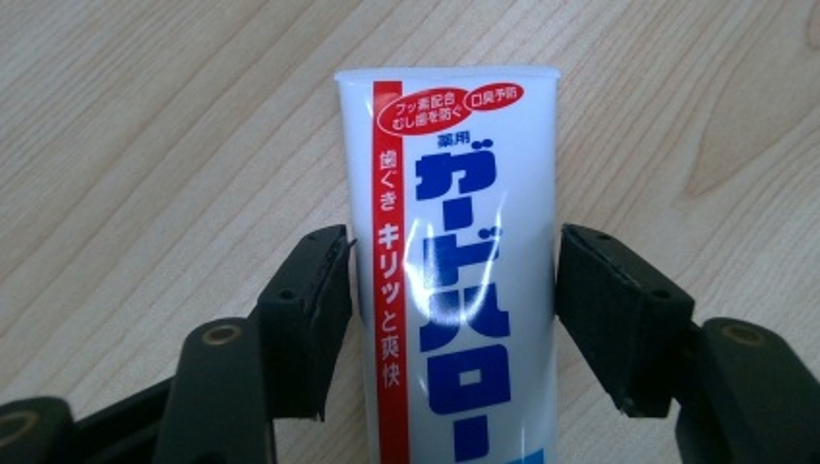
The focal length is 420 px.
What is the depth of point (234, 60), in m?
0.125
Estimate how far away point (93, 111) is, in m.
0.125
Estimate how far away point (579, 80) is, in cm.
12.2
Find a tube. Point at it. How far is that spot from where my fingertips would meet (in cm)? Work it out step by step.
Where the fingertips would meet: at (447, 239), depth ~ 11.2 cm
Tube: at (465, 269), depth ~ 9.4 cm
Ahead = object depth - fingertip depth = 9.4 - 11.2 = -1.8 cm
Right of the fingertips ~ 0.2 cm
Down from the fingertips ~ 0.6 cm
Straight-line distance = sqrt(ahead**2 + right**2 + down**2) = sqrt((-1.8)**2 + 0.2**2 + 0.6**2) = 1.9 cm
